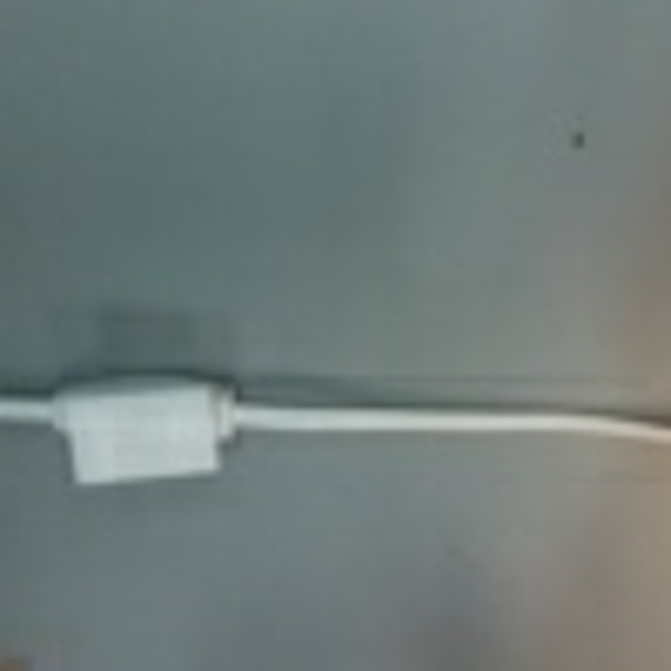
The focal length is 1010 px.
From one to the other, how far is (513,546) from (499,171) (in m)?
0.13

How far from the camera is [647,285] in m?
0.32

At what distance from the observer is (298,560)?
0.36 metres

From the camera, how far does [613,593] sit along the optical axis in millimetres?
361

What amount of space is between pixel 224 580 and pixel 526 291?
151mm

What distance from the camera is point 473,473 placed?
0.35 m

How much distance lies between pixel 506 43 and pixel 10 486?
22.2 cm

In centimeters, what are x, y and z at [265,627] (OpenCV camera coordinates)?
(-2.6, 10.8, 37.5)

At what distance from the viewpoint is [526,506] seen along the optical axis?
1.154 feet

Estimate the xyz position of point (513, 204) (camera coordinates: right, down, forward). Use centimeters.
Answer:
(5.6, -4.1, 31.8)

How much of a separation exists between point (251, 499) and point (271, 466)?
1.5 centimetres

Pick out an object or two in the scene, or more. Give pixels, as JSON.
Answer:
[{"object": "white cable", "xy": [459, 426]}]

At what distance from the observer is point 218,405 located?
327mm

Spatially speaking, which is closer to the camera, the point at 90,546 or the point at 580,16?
the point at 580,16

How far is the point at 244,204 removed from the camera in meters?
0.32

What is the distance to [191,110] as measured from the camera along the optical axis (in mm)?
314

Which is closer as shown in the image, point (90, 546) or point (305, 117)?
point (305, 117)
